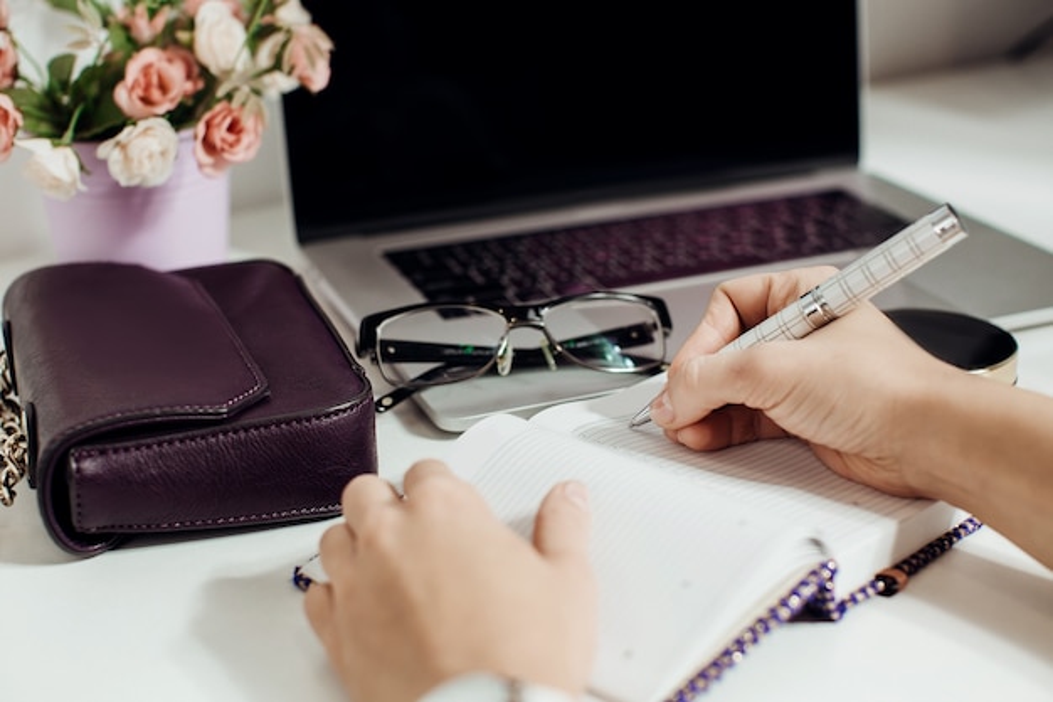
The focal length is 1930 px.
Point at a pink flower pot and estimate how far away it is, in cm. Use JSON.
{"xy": [143, 216], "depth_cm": 92.7}
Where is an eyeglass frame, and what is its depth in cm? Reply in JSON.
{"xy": [510, 324], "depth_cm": 83.8}
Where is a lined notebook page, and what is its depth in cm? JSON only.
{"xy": [769, 483], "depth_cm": 73.3}
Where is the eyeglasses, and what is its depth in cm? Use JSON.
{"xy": [490, 340], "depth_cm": 86.3}
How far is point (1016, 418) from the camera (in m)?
0.701
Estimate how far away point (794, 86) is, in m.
1.081
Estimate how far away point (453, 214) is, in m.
1.025
